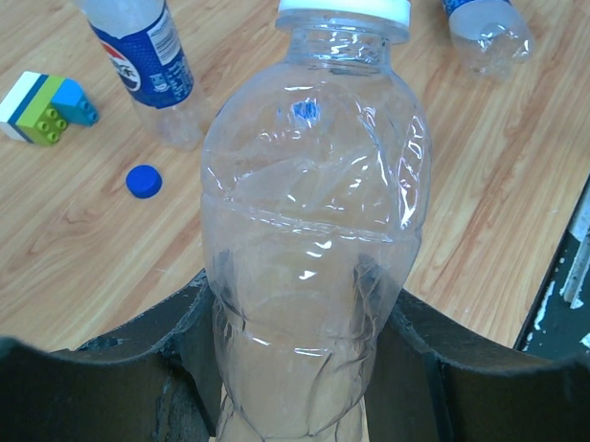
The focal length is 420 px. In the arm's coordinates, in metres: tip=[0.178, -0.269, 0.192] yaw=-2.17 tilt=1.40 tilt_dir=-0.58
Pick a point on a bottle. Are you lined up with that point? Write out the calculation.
Bottle: at (314, 168)
Spot straight below the gripper: (296, 264)
Offset right in the image ≈ 0.011 m
Offset up in the image ≈ -0.007 m (measured parallel to the ground, though from here the point appears above the landing spot)
Image right, in the arm's axes = (cos(yaw), sin(yaw)) = (cos(-2.17), sin(-2.17)) = (-0.564, -0.826)
Image up, in the arm's axes = (-sin(yaw), cos(yaw)) = (0.826, -0.564)
Move = offset right · image right + offset up · image up = 0.011 · (-0.564, -0.826) + (-0.007) · (0.826, -0.564) = (-0.012, -0.005) m
Target = tip + move = (0.178, -0.269) + (-0.012, -0.005) = (0.166, -0.274) m
Distance to move = √((-0.012)² + (-0.005)²) = 0.013 m
Lined up (within 0.02 m)? 0.013 < 0.02, so yes
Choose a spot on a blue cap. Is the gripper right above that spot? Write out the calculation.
Blue cap: at (145, 183)
Spot straight below the gripper: (296, 264)
Offset right in the image ≈ -0.153 m
Offset up in the image ≈ 0.149 m
Image right, in the arm's axes = (cos(yaw), sin(yaw)) = (cos(-2.17), sin(-2.17)) = (-0.564, -0.826)
Image up, in the arm's axes = (-sin(yaw), cos(yaw)) = (0.826, -0.564)
Move = offset right · image right + offset up · image up = -0.153 · (-0.564, -0.826) + 0.149 · (0.826, -0.564) = (0.209, 0.042) m
Target = tip + move = (0.178, -0.269) + (0.209, 0.042) = (0.387, -0.227) m
Distance to move = √(0.209² + 0.042²) = 0.213 m
Lined up (within 0.02 m)? 0.213 ≥ 0.02, so no
